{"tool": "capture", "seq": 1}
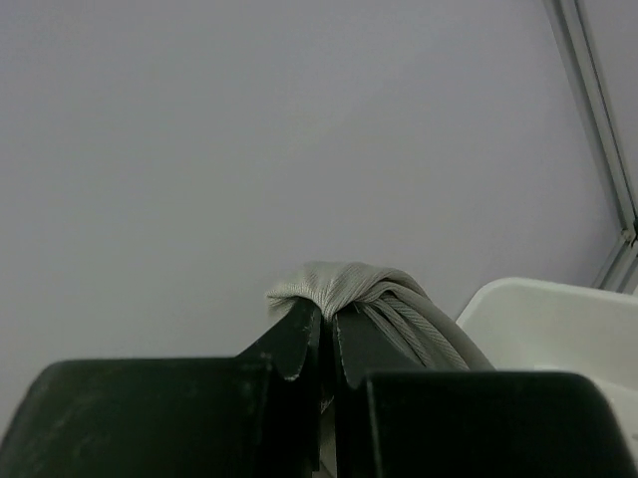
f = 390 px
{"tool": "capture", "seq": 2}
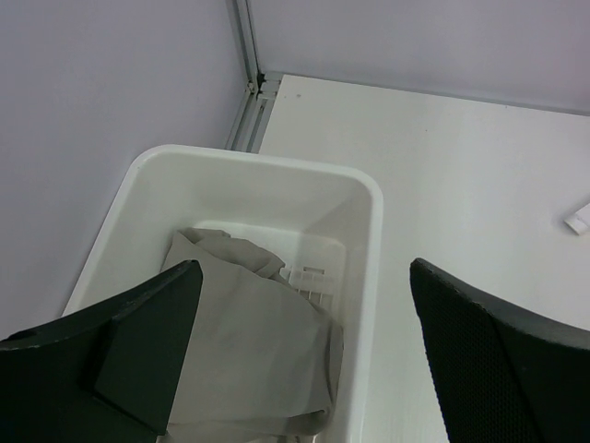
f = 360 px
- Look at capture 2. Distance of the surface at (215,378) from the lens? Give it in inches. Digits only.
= 14.4
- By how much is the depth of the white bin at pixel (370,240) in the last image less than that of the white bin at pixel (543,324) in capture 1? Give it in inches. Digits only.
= 4.9
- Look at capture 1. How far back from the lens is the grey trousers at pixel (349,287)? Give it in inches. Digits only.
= 4.7
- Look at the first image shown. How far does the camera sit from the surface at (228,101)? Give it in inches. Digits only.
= 12.2
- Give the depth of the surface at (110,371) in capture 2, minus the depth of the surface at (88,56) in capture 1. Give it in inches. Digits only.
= -7.0
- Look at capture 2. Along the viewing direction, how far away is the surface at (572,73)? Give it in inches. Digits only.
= 22.4
